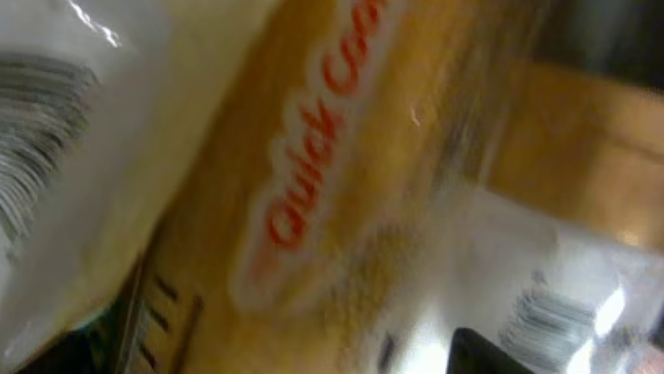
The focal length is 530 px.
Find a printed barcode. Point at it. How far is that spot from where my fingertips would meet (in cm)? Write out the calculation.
Where the fingertips would meet: pixel (268, 360), depth: about 9.5 cm
Printed barcode: pixel (550, 327), depth: about 9.4 cm
Ahead = object depth - fingertip depth = 9.4 - 9.5 = -0.1 cm
Right of the fingertips: about 5.0 cm
Down from the fingertips: about -0.6 cm
Total distance = sqrt(ahead^2 + right^2 + down^2) = sqrt((-0.1)^2 + 5.0^2 + (-0.6)^2) = 5.0 cm
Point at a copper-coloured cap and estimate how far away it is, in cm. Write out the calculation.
Pixel: (615, 154)
Edge pixels: (589, 227), (637, 88)
Size in pixels = sqrt((637 - 589)^2 + (227 - 88)^2) = 147 px
Physical size: about 2.6 cm
Distance = focal length * physical size / size in pixels = 530 * 2.6 / 147 = 9.4 cm
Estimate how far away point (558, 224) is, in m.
0.094
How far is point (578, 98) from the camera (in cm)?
9.5
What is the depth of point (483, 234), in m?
0.096
